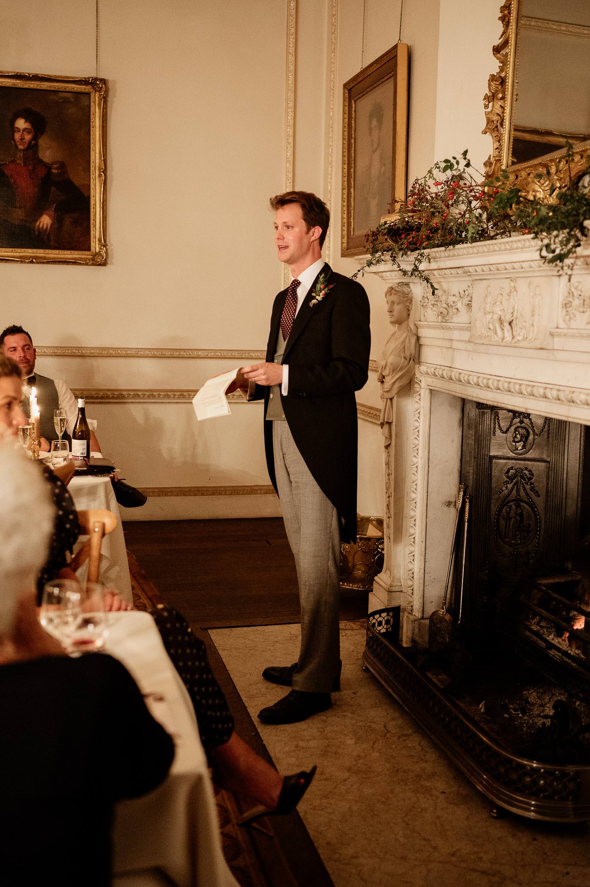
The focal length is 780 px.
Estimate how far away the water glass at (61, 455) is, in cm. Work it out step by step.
Edge pixels: (60, 440), (60, 466)
Actual size ≈ 12.0 cm
Size in the image = 466 - 440 = 26 px
Depth = focal length · actual size / size in the image = 780 · 12.0 / 26 = 360.0 cm
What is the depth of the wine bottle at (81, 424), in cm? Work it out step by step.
Edge pixels: (81, 397), (80, 458)
Actual size ≈ 28.4 cm
Size in the image = √((81 - 80)² + (458 - 397)²) = 61 px
Depth = focal length · actual size / size in the image = 780 · 28.4 / 61 = 363.1 cm
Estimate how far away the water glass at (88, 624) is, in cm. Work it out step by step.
Edge pixels: (96, 583), (79, 656)
Actual size ≈ 13.4 cm
Size in the image = √((96 - 79)² + (656 - 583)²) = 75 px
Depth = focal length · actual size / size in the image = 780 · 13.4 / 75 = 139.4 cm
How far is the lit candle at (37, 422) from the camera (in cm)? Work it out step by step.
Edge pixels: (36, 404), (37, 439)
Actual size ≈ 15.1 cm
Size in the image = √((37 - 36)² + (439 - 404)²) = 35 px
Depth = focal length · actual size / size in the image = 780 · 15.1 / 35 = 336.5 cm
